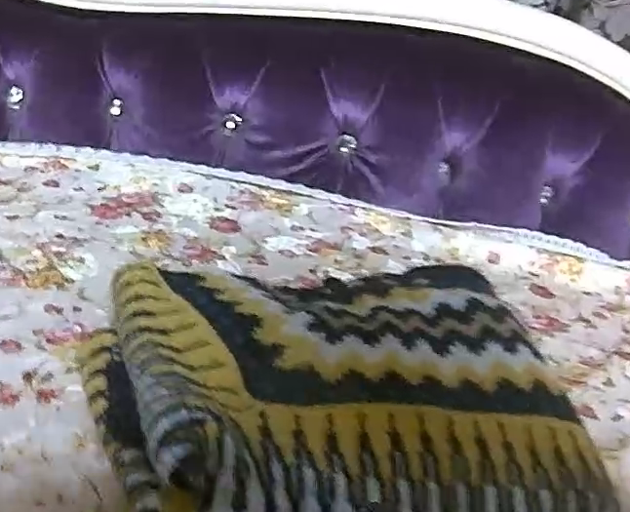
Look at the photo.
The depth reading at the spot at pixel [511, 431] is 27.2 cm.
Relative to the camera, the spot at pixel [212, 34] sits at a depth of 57.4 cm.
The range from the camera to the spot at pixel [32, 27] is 56.5 cm.
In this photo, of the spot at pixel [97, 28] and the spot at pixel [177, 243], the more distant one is the spot at pixel [97, 28].
